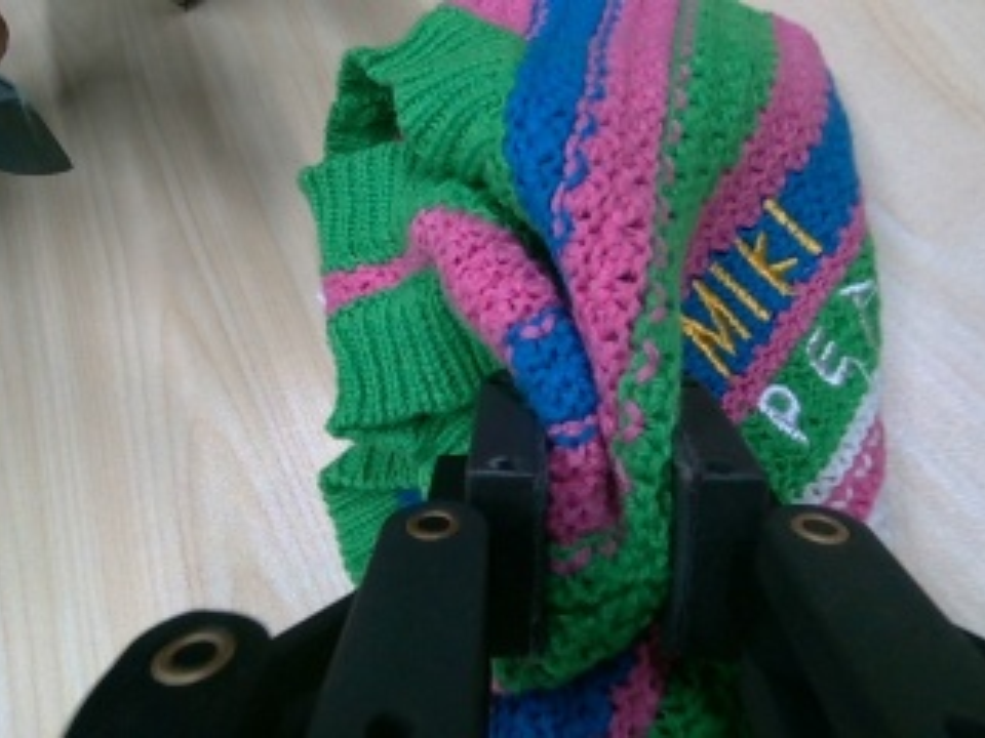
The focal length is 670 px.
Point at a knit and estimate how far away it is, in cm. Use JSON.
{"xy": [669, 262], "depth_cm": 8.7}
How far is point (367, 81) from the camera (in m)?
0.130
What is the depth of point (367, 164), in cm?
12.4
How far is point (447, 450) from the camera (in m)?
0.111
